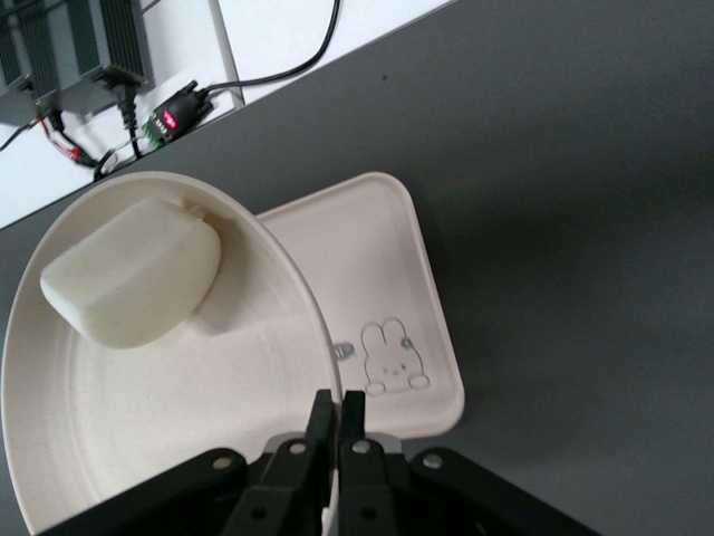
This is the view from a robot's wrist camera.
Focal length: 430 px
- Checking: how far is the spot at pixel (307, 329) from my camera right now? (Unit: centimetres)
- 17.8 centimetres
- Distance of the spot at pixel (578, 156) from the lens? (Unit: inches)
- 12.2 inches
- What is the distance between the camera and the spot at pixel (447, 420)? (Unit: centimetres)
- 35.2 centimetres
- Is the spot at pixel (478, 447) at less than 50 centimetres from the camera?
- Yep
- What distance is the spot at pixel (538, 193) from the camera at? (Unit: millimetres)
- 321 millimetres
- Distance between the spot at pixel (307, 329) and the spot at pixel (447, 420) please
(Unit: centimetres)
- 22.0 centimetres
